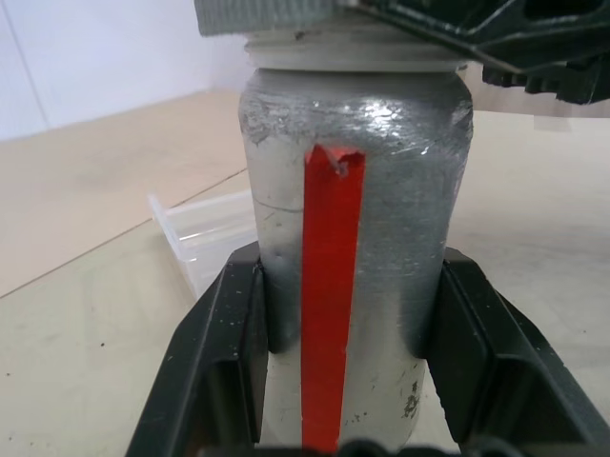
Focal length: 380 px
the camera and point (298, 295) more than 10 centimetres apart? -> No.
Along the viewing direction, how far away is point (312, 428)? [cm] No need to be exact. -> Roughly 8 centimetres from the viewpoint.
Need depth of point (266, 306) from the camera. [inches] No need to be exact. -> Close to 3 inches.
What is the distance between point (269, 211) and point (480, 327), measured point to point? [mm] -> Looks like 42 millimetres.
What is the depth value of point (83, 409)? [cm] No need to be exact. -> Point (83, 409) sits about 16 centimetres away.
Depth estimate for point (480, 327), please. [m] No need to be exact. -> Estimated at 0.06 metres.
